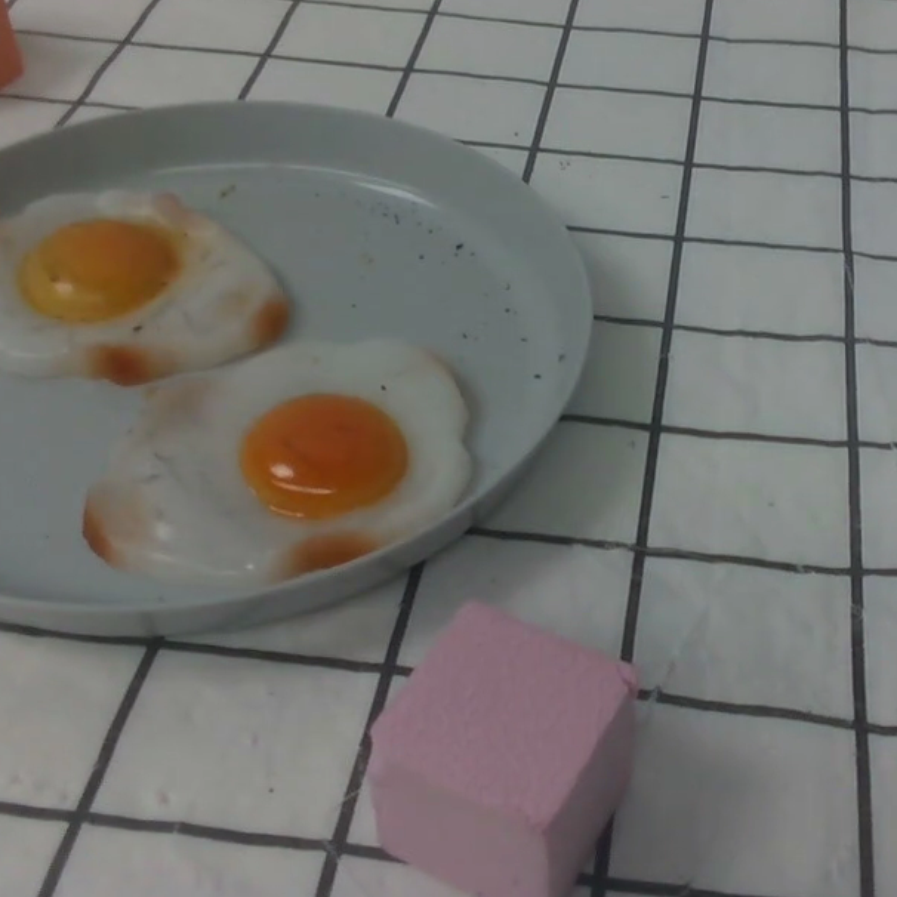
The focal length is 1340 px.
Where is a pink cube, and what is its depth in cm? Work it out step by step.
Position in the image: (502, 758)
Opposite edges: (436, 878), (562, 637)
Size in the image = sqrt((562 - 436)^2 + (878 - 637)^2) = 272 px
Real size: about 4.7 cm
Distance = focal length * real size / size in the image = 1340 * 4.7 / 272 = 23.2 cm
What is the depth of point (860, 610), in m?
0.287
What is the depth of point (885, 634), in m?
0.282
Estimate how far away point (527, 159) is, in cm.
41.1
